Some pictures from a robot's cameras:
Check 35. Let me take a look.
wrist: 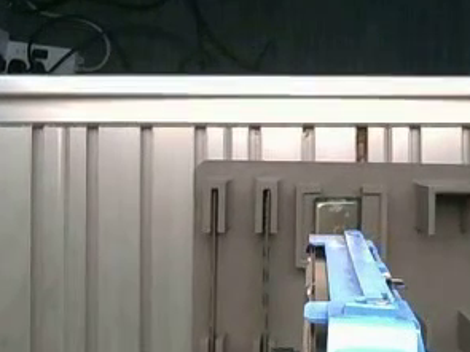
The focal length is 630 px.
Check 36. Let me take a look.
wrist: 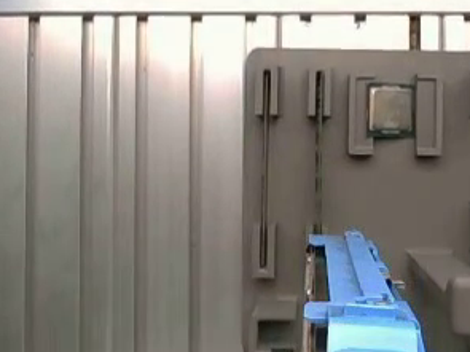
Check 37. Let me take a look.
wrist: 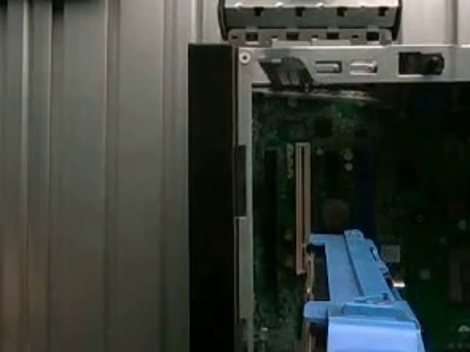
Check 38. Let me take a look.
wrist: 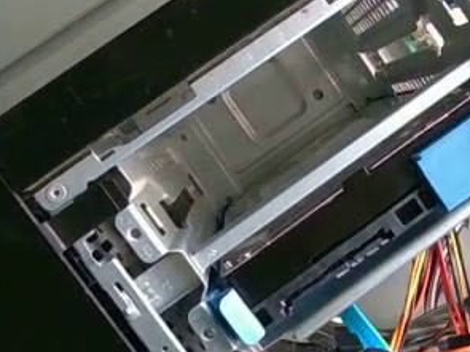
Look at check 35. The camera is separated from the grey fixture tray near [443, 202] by 0.443 meters.
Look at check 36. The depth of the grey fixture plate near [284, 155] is 0.445 meters.
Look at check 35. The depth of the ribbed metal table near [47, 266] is 0.484 meters.
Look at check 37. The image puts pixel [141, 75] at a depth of 0.449 meters.
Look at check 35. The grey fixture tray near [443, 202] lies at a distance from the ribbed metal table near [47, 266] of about 0.292 meters.
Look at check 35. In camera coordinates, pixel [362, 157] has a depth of 0.462 meters.
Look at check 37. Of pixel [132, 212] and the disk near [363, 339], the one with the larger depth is pixel [132, 212].
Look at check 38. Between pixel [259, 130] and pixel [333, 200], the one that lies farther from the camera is pixel [259, 130].
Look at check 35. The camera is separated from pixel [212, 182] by 0.440 meters.
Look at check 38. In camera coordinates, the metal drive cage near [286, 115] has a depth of 0.338 meters.
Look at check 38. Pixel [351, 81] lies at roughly 0.333 meters from the camera.
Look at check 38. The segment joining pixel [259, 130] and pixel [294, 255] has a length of 0.155 meters.
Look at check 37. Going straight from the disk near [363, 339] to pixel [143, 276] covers 0.347 meters.
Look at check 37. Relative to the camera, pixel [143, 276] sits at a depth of 0.455 meters.
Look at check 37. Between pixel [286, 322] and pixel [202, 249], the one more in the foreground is pixel [202, 249].
